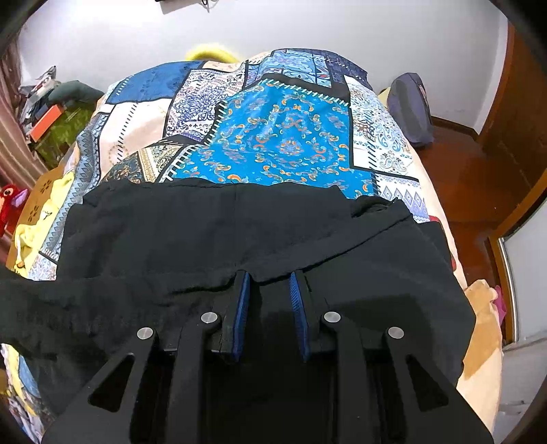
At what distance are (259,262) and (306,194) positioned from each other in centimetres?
6.4

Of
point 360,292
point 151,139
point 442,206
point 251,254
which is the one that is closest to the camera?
point 360,292

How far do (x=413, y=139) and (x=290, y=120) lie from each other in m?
1.012

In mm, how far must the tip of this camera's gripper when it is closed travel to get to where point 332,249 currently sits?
47

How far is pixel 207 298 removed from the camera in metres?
0.116

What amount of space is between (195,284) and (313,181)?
182 mm

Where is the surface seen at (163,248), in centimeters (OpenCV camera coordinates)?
(-7.1, 1.5, 13.3)

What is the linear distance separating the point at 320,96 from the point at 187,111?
0.265 metres

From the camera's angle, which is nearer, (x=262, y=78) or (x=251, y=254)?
(x=251, y=254)

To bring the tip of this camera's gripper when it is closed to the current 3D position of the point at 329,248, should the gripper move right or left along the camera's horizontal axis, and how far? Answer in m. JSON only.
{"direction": "right", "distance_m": 0.039}

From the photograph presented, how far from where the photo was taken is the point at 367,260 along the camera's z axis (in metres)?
0.127

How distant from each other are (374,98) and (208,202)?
0.417 meters

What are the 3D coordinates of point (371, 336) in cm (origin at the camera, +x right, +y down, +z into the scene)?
(4.0, 4.2, 6.5)

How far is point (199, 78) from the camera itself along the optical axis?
0.399 meters

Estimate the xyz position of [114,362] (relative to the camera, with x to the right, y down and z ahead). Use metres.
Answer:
(-0.052, 0.046, 0.046)

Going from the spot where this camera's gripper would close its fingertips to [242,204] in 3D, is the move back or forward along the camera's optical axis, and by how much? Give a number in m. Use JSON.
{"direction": "forward", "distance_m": 0.022}

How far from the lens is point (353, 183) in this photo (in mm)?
255

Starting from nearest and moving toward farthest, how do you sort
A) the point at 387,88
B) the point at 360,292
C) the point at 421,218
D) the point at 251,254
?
1. the point at 360,292
2. the point at 251,254
3. the point at 421,218
4. the point at 387,88

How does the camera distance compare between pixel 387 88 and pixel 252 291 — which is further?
pixel 387 88

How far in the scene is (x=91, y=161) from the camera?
362mm

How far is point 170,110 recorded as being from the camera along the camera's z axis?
0.363 metres

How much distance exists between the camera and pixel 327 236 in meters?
0.138

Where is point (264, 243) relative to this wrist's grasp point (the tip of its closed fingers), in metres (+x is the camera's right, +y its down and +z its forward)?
(-0.002, -0.026, 0.008)

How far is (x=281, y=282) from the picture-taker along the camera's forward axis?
0.119 meters

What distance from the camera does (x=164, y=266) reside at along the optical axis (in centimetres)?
12.7

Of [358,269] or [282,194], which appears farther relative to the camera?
[282,194]

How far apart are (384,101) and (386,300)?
1273 millimetres
